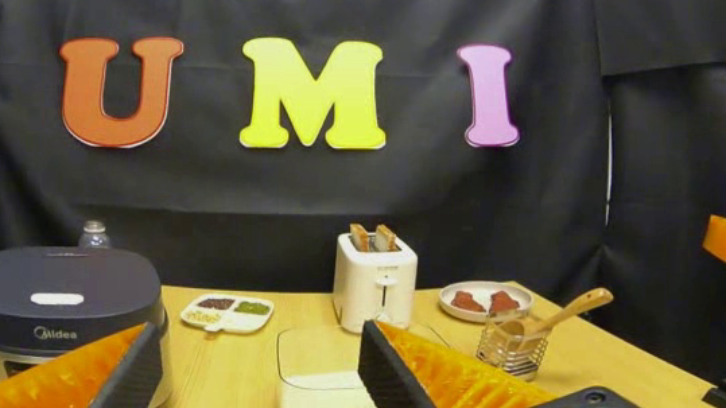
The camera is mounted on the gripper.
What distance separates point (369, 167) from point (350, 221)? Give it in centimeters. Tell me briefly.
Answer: 15.6 cm or so.
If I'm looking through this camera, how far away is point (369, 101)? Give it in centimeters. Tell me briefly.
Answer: Roughly 104.1 cm.
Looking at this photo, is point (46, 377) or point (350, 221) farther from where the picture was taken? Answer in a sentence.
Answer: The more distant is point (350, 221).
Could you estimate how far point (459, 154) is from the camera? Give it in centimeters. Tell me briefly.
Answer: Roughly 110.0 cm from the viewpoint.
